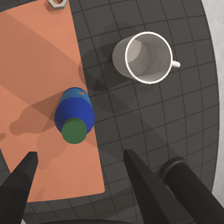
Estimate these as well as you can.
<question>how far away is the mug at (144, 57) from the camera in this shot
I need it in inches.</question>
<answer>14.1 in.</answer>
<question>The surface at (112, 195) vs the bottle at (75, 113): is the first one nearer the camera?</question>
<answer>No.</answer>
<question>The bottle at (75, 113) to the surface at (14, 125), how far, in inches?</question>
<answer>8.2 in.</answer>
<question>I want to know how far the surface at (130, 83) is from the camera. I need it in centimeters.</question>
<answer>37.2 cm.</answer>
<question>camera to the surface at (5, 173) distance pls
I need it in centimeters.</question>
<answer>37.8 cm.</answer>
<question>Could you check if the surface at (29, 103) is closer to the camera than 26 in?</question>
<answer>Yes.</answer>
